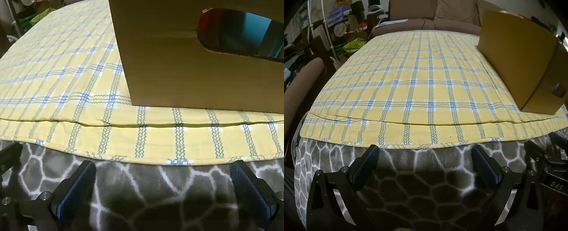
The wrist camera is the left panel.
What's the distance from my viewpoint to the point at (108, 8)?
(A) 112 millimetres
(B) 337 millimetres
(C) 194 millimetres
(B)
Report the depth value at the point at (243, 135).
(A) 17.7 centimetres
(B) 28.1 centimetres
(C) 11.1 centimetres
(C)
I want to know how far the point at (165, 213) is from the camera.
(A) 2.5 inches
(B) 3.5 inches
(B)
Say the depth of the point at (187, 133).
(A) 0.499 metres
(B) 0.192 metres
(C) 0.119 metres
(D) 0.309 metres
(C)
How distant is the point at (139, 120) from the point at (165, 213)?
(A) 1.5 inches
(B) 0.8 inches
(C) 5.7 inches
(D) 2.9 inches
(D)
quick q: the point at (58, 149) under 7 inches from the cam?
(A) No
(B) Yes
(B)
